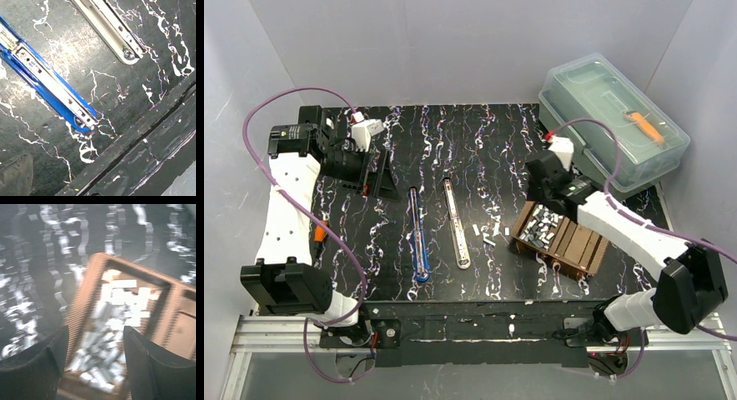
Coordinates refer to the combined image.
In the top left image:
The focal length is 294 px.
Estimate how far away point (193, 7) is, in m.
0.469
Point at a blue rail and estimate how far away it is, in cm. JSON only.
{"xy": [10, 49], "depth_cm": 32.0}
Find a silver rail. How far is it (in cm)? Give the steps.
Position in the image: (98, 9)
Endpoints: (85, 17), (107, 0)
Span in pixels = sqrt((107 - 85)^2 + (17 - 0)^2) = 28 px
Real span ≈ 3.4 cm
Depth = focal length * real span / span in pixels = 294 * 3.4 / 28 = 35.7 cm
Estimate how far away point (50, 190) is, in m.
0.419
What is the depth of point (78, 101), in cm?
37.0
